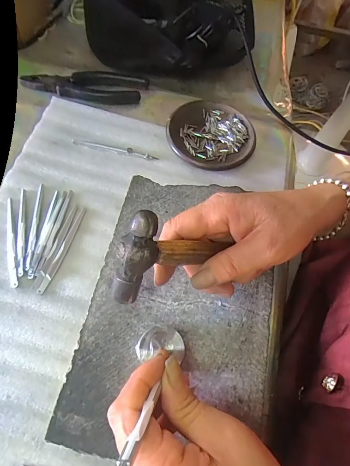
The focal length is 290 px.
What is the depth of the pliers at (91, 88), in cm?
40.5
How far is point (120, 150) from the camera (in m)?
0.368
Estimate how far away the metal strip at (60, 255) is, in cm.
31.4
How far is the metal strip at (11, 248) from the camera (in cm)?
31.1
